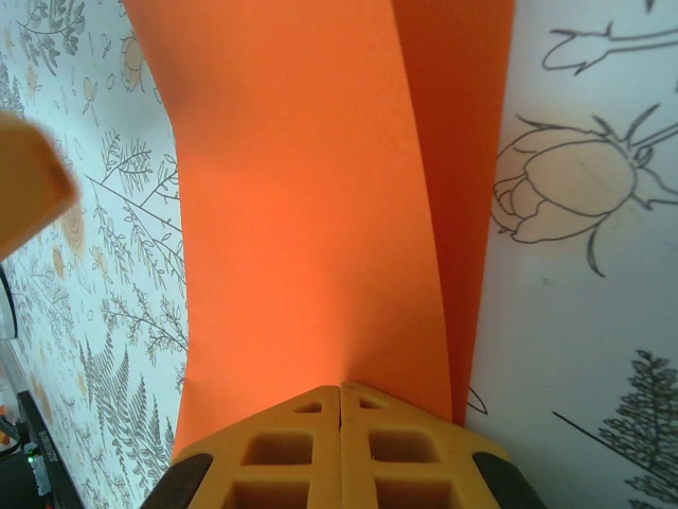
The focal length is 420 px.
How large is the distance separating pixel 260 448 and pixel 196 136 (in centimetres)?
8.4

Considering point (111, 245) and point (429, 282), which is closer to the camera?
point (429, 282)

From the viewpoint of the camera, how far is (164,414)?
0.177 metres

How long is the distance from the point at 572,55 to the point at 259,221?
7.3 cm

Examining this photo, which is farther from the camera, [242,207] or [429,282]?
[242,207]

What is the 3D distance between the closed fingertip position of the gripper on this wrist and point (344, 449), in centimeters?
2.8

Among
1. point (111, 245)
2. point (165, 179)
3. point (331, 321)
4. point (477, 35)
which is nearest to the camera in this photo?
point (477, 35)

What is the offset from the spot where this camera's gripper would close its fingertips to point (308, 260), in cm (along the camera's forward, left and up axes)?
(0.1, 0.8, 3.3)

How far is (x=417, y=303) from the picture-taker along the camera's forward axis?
0.075 meters

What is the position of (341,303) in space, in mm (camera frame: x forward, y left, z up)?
(89, 0, -11)

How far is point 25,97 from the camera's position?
0.243 metres

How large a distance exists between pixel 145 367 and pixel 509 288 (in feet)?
0.553

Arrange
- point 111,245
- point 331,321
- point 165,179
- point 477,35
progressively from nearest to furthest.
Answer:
1. point 477,35
2. point 331,321
3. point 165,179
4. point 111,245

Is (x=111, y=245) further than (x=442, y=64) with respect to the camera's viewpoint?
Yes

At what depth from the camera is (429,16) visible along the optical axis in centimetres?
6.3

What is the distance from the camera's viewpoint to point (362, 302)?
8.5 cm

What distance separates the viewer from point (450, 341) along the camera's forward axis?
0.238ft

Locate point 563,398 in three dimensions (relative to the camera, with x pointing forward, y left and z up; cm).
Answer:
(6.2, -3.3, -2.1)

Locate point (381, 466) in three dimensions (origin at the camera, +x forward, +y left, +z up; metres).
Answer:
(0.061, -0.006, -0.031)

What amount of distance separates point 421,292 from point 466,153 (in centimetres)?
2.5

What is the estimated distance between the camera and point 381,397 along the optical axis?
8.3 centimetres

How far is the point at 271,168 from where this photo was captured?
0.096 m

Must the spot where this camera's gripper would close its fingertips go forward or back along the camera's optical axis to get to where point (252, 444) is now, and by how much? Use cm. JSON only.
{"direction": "back", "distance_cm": 2.5}

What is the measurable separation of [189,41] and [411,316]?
0.091 metres

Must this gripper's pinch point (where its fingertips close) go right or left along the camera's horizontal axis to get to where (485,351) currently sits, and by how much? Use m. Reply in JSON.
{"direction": "right", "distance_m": 0.024}

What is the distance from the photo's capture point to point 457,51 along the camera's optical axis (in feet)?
0.203

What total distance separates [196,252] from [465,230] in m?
0.090
